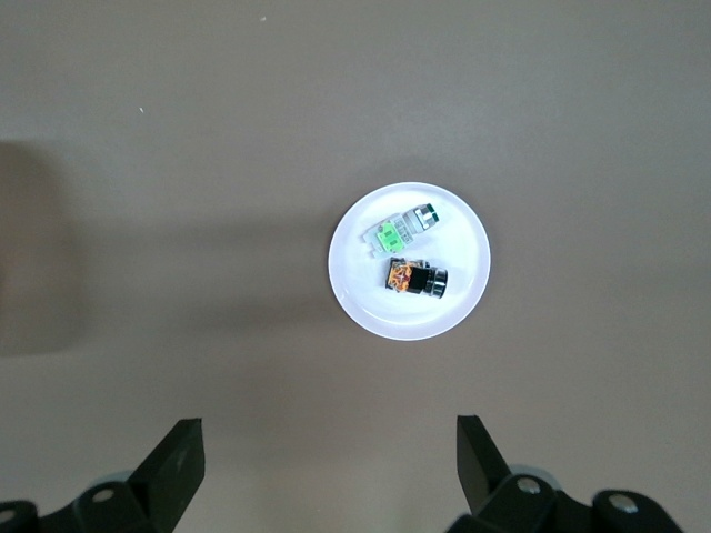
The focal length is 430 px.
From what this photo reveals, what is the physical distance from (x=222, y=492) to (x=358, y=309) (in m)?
0.322

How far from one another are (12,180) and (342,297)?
407 millimetres

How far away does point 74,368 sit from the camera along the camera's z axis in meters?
0.544

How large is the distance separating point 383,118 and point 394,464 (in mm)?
436

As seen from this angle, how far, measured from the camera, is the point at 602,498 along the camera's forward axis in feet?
0.321

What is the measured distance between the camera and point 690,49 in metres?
0.454

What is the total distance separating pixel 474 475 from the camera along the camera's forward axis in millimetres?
124

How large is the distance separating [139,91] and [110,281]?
0.225 metres

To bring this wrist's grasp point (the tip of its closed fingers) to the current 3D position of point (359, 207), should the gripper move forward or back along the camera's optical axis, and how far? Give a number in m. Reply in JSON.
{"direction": "forward", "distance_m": 0.316}

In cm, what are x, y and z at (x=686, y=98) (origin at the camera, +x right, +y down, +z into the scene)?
(35.7, -18.5, 46.4)

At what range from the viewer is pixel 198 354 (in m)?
0.537

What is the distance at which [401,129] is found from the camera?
0.476 m

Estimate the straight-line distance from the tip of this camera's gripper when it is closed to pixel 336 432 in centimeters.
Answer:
42.3

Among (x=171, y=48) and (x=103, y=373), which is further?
(x=103, y=373)

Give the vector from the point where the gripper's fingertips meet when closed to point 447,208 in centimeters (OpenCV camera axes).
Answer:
(11.1, -12.7, 32.1)

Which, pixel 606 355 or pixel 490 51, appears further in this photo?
pixel 606 355

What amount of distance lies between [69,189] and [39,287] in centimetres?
13.0

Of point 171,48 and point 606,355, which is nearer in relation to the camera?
point 171,48

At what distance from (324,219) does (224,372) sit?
23.3cm

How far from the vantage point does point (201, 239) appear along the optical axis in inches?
19.92

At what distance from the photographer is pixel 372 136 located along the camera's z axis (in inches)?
18.83

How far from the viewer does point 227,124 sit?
0.478 meters

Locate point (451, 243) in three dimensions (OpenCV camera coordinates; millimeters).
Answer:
(109, -28, 499)

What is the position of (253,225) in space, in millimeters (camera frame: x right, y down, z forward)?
(-121, -49, 502)

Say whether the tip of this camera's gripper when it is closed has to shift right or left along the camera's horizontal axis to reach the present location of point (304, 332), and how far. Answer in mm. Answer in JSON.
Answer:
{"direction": "left", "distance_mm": 54}
